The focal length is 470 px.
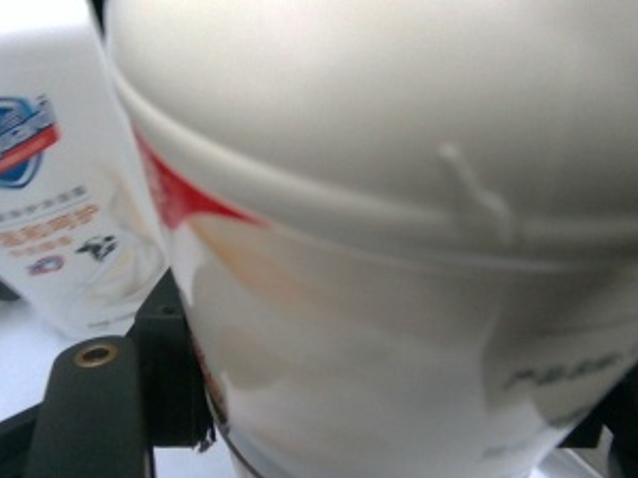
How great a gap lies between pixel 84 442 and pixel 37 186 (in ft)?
0.525

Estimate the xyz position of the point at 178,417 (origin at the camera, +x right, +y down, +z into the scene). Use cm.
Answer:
(-2.4, 3.0, 7.8)

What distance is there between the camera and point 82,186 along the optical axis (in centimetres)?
19.3

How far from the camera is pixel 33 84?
0.156 m

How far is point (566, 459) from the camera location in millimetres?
241

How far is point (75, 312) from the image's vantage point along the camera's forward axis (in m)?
0.254

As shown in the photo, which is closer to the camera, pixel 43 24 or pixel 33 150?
pixel 43 24

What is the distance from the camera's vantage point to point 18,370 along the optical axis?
0.284m

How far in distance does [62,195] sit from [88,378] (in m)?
0.151

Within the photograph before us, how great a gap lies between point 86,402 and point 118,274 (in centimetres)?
19.7

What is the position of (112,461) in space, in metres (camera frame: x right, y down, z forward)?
(-0.024, 0.025, 0.052)

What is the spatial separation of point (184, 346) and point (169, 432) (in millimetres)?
14

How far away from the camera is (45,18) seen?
0.149 m

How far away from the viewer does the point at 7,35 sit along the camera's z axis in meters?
0.145

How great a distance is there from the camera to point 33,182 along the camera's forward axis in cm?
18.1

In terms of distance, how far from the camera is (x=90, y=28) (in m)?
0.155

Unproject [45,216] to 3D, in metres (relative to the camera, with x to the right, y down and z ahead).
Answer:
(-0.116, -0.010, 0.196)
